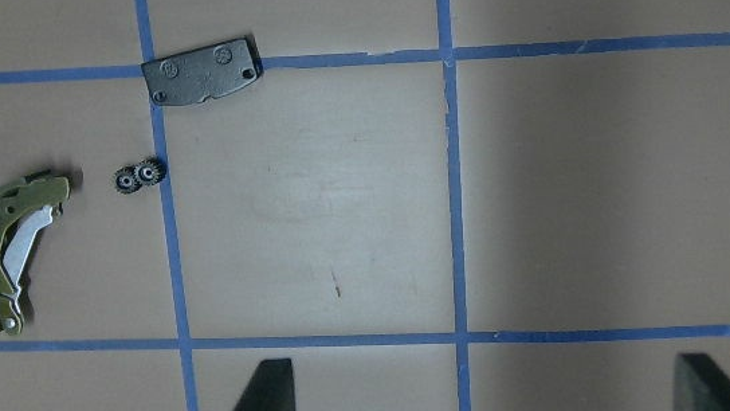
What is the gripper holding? Nothing.
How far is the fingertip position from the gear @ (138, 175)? roughly 42.8 cm
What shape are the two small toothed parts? They are round, with teeth around their edges.
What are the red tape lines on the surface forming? A grid, but the tape is blue.
